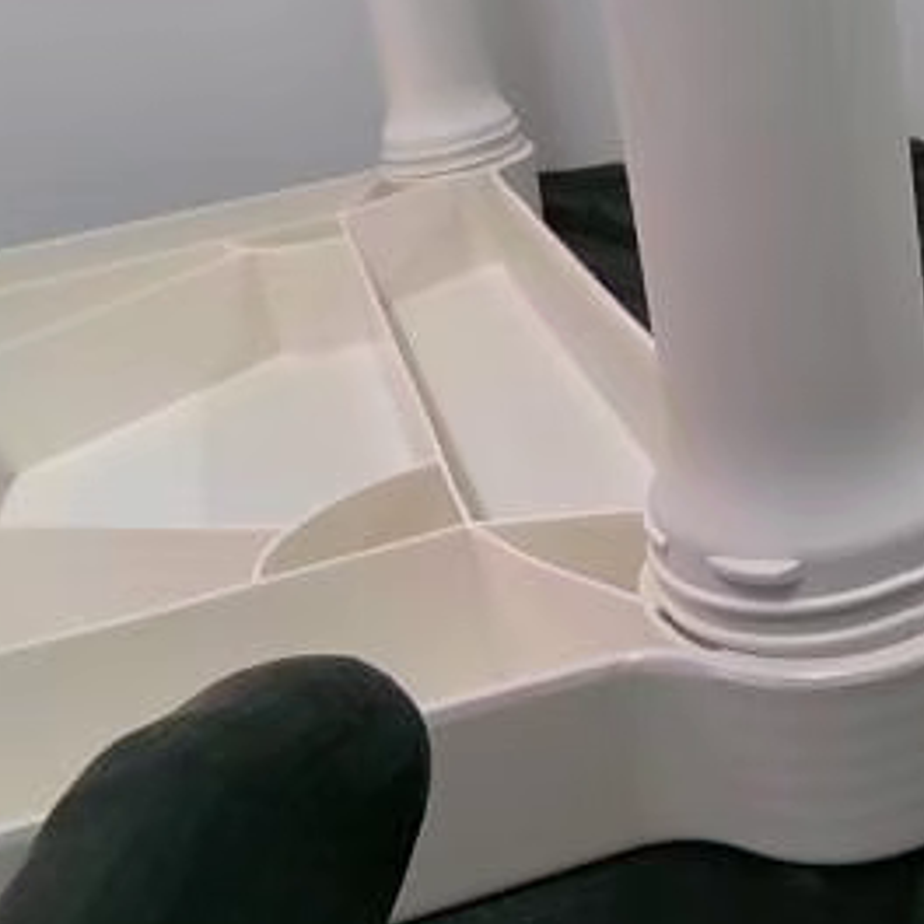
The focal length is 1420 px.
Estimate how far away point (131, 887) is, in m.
0.069
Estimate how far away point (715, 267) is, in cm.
16.9
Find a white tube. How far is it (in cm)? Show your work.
Location: (817, 509)
Edges: (632, 179), (908, 152)
Size in pixels = √((908 − 632)² + (179 − 152)²) = 277 px
True size ≈ 3.3 cm
Distance from the camera = focal length × true size / size in pixels = 1420 × 3.3 / 277 = 16.9 cm
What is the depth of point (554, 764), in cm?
20.2
